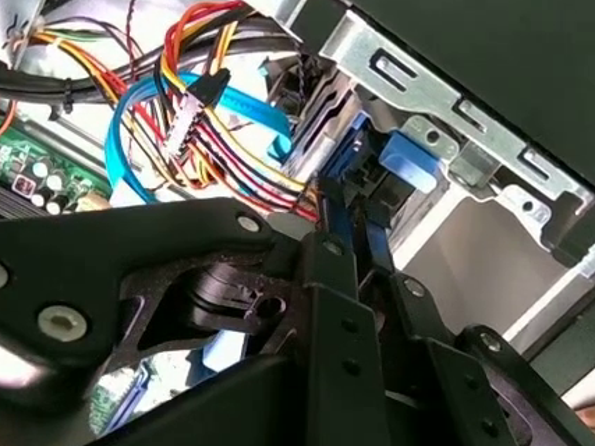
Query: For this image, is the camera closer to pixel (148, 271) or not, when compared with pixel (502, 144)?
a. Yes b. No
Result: a
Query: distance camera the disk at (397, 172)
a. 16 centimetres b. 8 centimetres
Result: a
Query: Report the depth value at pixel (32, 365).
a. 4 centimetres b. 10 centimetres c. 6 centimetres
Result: c
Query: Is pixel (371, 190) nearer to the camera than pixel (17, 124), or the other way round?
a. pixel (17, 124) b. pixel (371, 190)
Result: b
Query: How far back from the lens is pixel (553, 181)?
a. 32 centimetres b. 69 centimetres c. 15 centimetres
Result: c
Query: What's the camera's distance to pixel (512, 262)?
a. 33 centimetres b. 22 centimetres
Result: b
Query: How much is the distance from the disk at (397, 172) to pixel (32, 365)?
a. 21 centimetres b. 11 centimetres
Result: b
